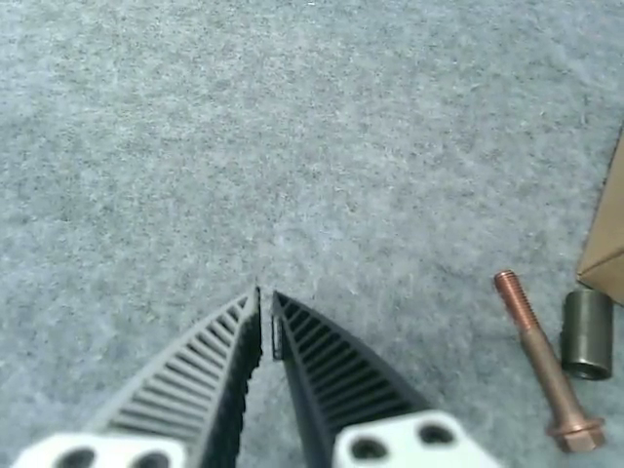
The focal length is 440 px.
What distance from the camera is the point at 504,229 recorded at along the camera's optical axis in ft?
0.691

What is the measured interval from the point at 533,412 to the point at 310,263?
11.0cm

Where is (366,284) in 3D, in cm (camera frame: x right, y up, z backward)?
(2.7, -2.3, -19.4)

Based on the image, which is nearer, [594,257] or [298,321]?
[298,321]

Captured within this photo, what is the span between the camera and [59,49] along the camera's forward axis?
23.1cm

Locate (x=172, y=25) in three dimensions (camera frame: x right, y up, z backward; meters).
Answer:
(-0.073, 0.114, -0.245)

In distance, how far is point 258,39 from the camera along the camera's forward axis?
0.816ft

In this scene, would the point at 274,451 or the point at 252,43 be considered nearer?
the point at 274,451

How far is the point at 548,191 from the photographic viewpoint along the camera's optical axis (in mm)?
223

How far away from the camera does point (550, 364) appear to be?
0.567 ft

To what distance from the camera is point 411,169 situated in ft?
0.722

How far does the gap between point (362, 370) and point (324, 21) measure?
0.742 feet

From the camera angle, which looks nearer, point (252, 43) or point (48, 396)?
point (48, 396)

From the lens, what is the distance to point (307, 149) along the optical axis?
0.722 feet

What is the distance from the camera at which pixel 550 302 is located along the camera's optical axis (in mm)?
200

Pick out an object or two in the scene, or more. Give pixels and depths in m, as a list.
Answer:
- bolt (541, 364): 0.174 m
- sleeve (587, 334): 0.175 m

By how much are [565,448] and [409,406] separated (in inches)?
4.99

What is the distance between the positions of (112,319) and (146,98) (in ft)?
0.367
